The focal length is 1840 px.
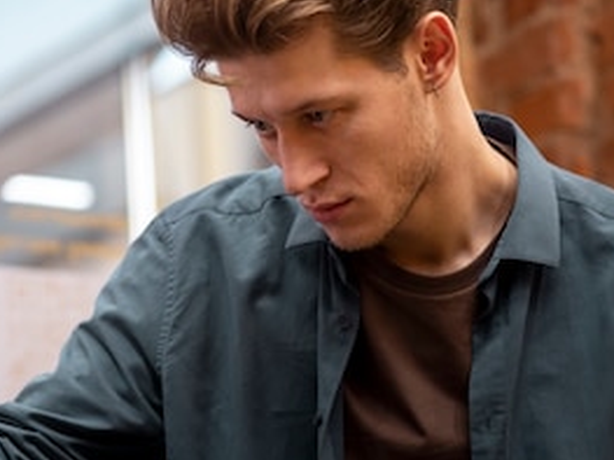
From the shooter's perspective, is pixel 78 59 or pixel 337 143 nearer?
pixel 337 143

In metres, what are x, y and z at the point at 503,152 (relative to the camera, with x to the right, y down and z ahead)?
(0.20, -0.08, 1.85)

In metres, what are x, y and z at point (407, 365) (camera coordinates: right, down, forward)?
(0.09, 0.12, 1.69)

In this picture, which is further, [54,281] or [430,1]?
[54,281]

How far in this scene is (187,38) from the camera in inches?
65.3

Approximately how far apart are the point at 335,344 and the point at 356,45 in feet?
0.89

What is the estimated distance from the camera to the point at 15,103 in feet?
8.69

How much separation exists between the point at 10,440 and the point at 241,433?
0.70 feet

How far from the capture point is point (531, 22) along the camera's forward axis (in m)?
3.06

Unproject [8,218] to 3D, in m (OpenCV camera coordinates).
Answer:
(-0.42, -0.02, 2.61)

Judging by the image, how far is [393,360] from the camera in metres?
1.69

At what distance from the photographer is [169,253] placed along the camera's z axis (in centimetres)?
177

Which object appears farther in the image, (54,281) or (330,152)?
(54,281)

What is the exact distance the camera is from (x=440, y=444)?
164 centimetres

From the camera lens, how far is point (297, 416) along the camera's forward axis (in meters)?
1.70

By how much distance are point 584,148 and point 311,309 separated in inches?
53.3

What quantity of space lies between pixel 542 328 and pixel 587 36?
4.63 feet

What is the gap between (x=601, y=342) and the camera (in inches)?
66.5

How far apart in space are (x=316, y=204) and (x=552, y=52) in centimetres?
144

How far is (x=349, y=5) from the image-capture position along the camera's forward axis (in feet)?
5.33

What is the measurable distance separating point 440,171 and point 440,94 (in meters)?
0.07
